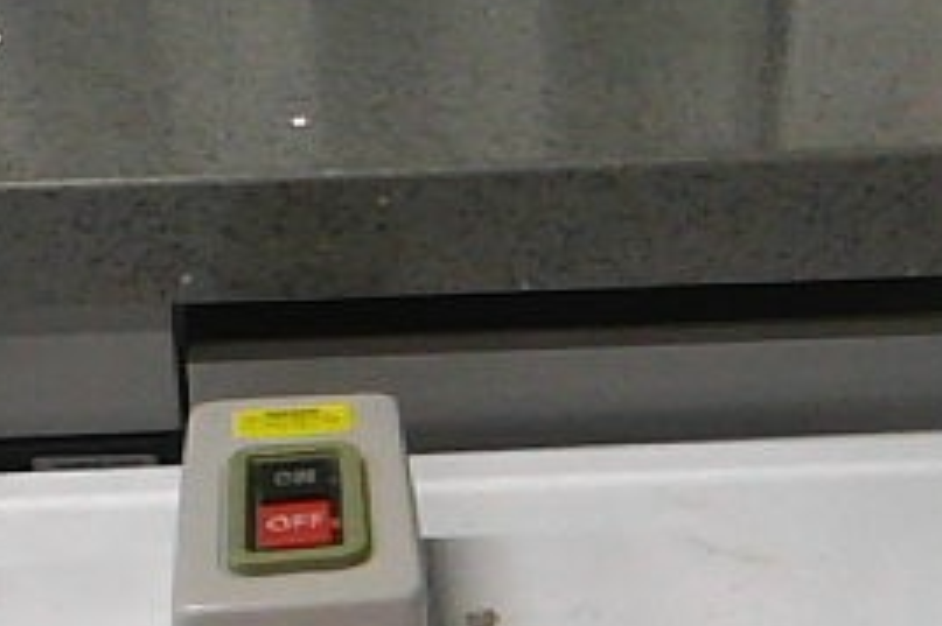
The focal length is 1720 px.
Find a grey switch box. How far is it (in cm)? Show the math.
Pixel: (295, 610)
Opposite edges: (174, 597), (421, 569)
Apparent span = sqrt((421 - 174)**2 + (597 - 569)**2) = 249 px
Real span ~ 5.5 cm
Distance = focal length * real span / apparent span = 1720 * 5.5 / 249 = 38.0 cm
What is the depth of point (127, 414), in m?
0.54
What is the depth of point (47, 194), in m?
0.49
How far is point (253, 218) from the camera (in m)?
0.50
